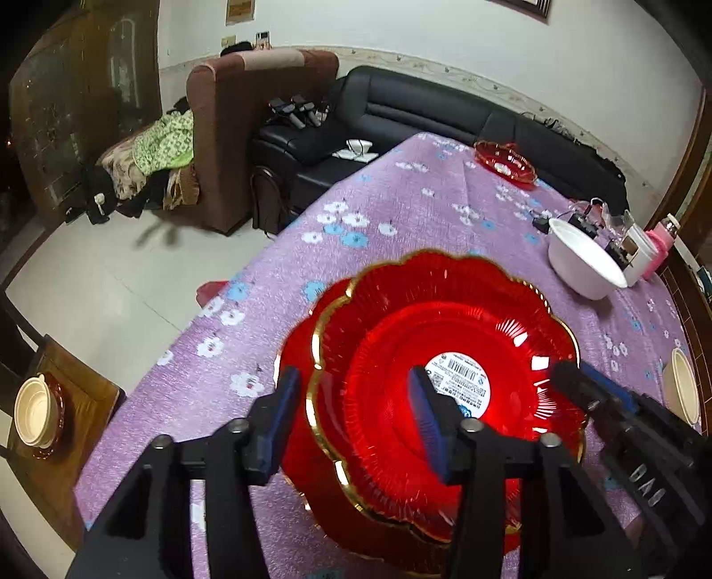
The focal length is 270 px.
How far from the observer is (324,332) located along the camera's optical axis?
126 mm

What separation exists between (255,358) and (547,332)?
200 millimetres

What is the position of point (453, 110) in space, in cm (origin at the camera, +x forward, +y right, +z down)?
(110.4, 51.1, -98.9)

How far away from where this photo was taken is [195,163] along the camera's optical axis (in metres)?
1.024

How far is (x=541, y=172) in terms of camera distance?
3.576ft

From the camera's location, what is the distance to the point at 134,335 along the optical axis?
932 mm

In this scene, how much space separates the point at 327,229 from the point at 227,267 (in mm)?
1130

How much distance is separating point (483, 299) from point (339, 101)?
155.6 centimetres

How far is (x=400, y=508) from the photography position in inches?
3.39

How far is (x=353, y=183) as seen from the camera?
344 millimetres

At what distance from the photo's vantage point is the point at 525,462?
0.061 m

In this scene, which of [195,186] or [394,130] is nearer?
[195,186]

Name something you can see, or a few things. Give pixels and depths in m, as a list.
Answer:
- armchair [249, 134]: 1.029 m
- top plate [445, 356]: 0.153 m
- table [401, 214]: 0.313 m

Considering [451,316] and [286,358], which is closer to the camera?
[286,358]

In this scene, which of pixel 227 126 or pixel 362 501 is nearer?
pixel 362 501

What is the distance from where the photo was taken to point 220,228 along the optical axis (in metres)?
1.298

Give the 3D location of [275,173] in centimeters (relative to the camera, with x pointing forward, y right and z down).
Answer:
(113.6, -37.0, -58.9)
